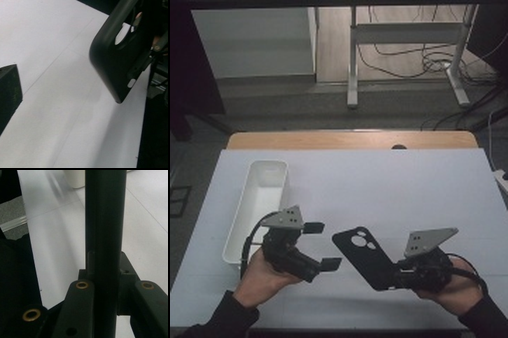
- From where the camera is, is point (63, 241) the more distant one compared to the case at (104, 240)?
- yes
- Work out how far point (68, 201) is from the camera's viewpoint. Reply in plain English.
- Point (68, 201) sits about 11.8 in away.
- depth of point (108, 320)
Reply in plain English.
- About 3.2 in from the camera.
- Can you tell how far point (71, 213) is from the camera? Reply in plain English.
- It's about 11.0 in away.
- Point (38, 183) closer than point (161, 239)?
- no
